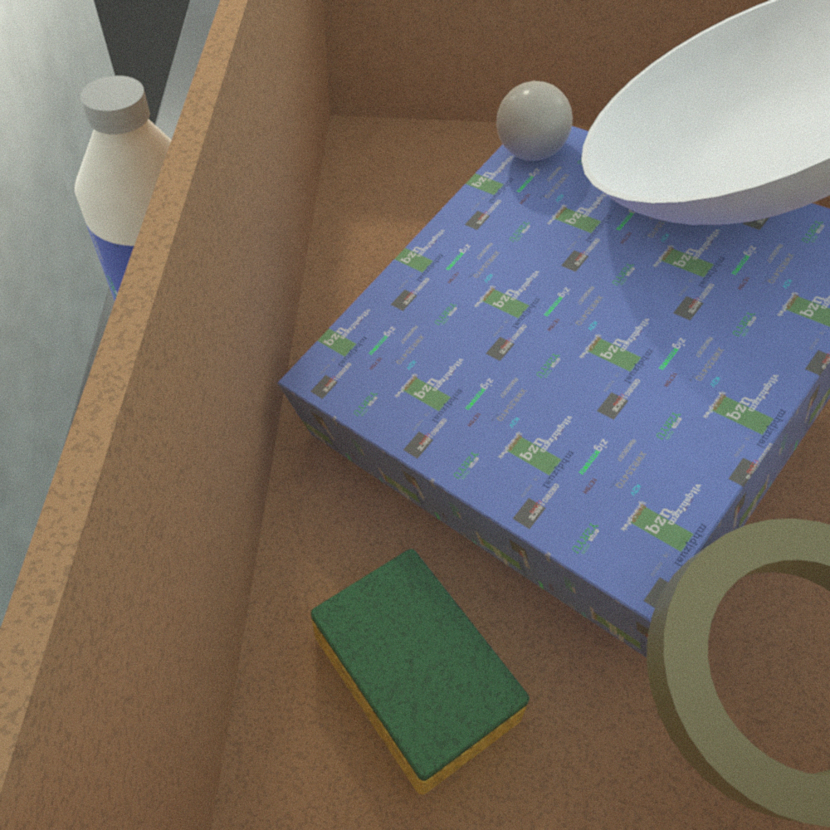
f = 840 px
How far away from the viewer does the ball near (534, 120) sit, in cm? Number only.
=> 46.0
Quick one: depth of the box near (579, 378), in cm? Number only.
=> 40.6
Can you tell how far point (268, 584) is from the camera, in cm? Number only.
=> 43.8
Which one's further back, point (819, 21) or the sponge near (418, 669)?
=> point (819, 21)
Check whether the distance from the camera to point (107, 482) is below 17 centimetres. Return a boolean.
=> False
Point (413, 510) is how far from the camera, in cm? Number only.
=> 46.7
